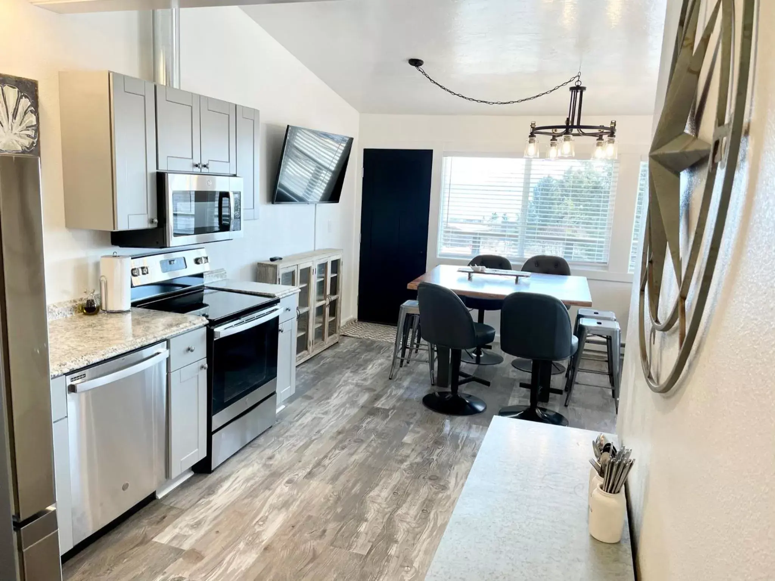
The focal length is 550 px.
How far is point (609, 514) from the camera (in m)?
1.292
